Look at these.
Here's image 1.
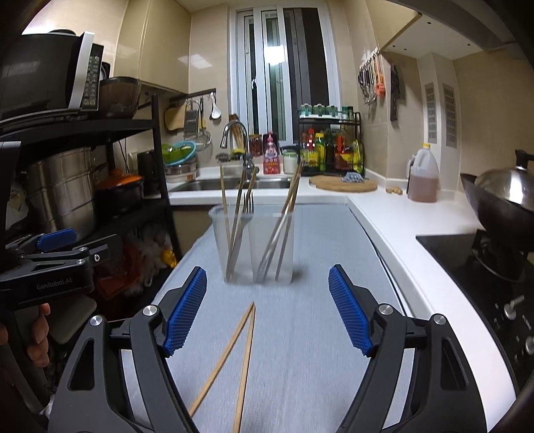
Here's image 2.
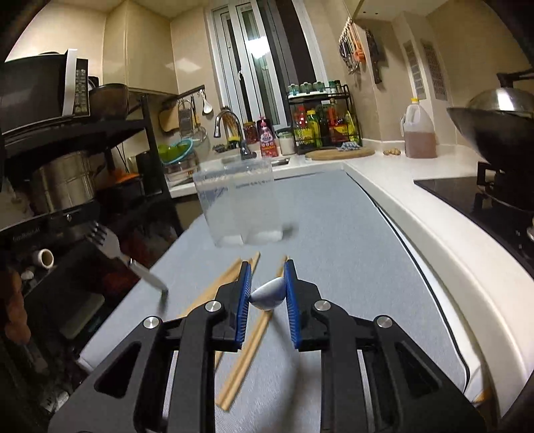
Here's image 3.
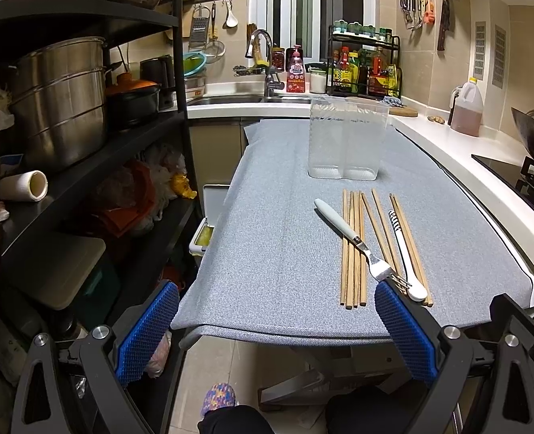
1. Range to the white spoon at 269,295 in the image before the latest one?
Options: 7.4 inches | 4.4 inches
4.4 inches
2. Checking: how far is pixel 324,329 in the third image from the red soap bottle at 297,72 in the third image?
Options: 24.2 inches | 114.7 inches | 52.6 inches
52.6 inches
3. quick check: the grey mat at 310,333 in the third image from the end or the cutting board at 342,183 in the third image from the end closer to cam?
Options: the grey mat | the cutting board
the grey mat
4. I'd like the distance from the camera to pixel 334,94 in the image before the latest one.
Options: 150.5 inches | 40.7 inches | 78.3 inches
40.7 inches
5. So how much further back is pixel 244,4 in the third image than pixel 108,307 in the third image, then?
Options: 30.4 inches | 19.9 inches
19.9 inches
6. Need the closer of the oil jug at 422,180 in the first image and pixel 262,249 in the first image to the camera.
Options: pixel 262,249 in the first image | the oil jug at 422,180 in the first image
pixel 262,249 in the first image
